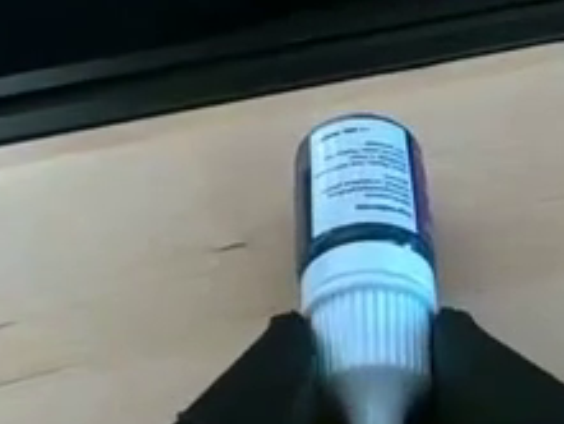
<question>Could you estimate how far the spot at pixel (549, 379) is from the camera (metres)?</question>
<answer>0.084 m</answer>
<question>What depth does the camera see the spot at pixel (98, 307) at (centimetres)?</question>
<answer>12.3 cm</answer>
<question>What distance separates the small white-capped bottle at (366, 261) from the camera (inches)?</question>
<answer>4.1 in</answer>
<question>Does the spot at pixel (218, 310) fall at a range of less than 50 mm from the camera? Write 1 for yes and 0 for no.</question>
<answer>0</answer>
